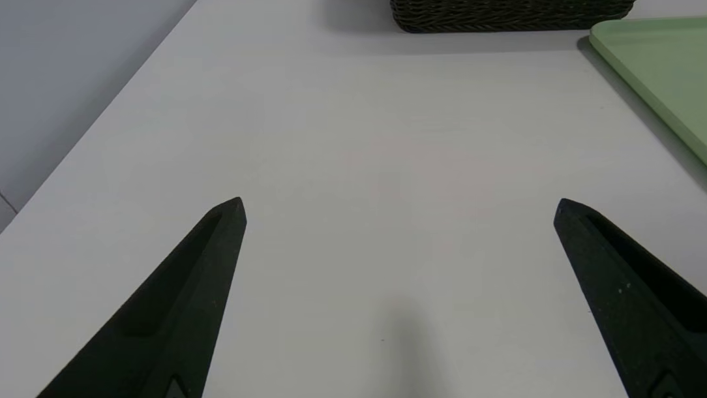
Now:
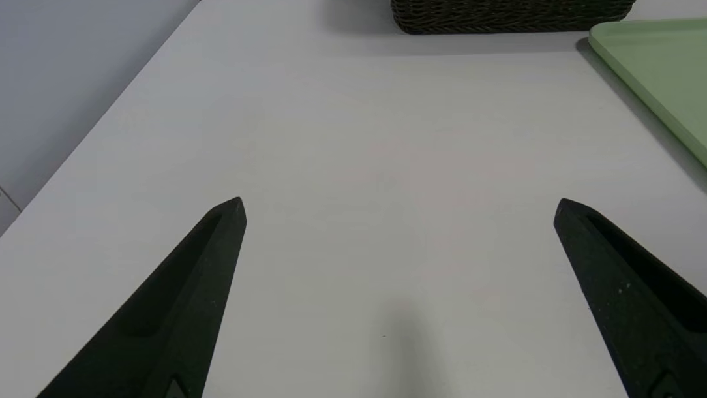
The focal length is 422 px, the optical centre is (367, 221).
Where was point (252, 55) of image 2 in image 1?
[251, 53]
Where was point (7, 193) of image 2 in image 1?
[3, 194]
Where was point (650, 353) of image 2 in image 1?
on the gripper
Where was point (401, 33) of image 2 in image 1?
[401, 32]
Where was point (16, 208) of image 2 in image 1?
[12, 209]
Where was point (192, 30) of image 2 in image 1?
[190, 29]
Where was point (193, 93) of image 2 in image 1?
[192, 92]
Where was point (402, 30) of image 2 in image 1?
[402, 29]
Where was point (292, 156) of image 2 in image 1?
[291, 155]
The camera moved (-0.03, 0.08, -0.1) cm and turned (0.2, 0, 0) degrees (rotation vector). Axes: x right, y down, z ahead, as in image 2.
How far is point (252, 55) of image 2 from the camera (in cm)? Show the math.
In image 1: (251, 53)
Lens distortion: small
Without the rotation = (251, 53) rotated by (-0.2, 0, 0) degrees = (251, 55)
Parallax in x = 251 - 252 = -1 px, too small to triangulate
Estimated depth ~ 42.1 cm
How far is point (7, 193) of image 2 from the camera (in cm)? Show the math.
In image 1: (3, 194)
Lens distortion: small
Without the rotation = (3, 194) rotated by (-0.2, 0, 0) degrees = (3, 195)
Parallax in x = 3 - 7 = -4 px, too small to triangulate
Estimated depth ~ 28.0 cm
